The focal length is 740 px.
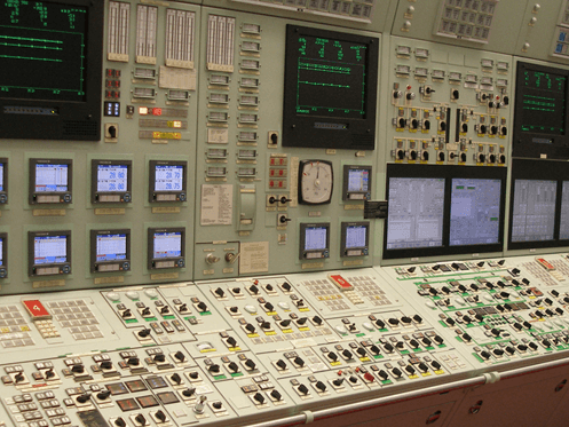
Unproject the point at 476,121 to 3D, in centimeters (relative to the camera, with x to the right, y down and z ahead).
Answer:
(114, -54, 433)

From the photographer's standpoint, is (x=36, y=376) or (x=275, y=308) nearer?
(x=36, y=376)

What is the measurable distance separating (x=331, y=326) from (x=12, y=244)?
1.38 metres

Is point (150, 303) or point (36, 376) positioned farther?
point (150, 303)

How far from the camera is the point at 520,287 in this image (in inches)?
165

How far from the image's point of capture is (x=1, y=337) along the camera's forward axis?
2661 millimetres

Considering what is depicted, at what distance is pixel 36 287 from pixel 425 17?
2.43m

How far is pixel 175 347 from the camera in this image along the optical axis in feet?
9.33

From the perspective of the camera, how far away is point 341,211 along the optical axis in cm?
385

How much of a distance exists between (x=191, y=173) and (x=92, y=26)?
0.73 m

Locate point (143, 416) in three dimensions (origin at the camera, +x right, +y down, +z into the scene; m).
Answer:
(-0.46, 0.67, 2.43)

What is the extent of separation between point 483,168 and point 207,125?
1.88 meters

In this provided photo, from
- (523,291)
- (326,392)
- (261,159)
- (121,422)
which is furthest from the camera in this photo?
(523,291)

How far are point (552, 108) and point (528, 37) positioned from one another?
20.4 inches

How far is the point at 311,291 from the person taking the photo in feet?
11.6

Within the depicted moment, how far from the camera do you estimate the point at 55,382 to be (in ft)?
8.22

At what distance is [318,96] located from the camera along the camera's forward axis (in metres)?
3.69

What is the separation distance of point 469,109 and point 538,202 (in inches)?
35.8

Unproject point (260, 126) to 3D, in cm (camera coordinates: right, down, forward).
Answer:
(-11, -41, 352)

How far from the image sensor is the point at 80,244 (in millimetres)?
3077

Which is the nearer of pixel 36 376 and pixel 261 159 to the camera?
pixel 36 376

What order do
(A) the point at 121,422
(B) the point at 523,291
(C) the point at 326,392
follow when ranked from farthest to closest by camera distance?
(B) the point at 523,291 > (C) the point at 326,392 > (A) the point at 121,422

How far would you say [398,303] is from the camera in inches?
144
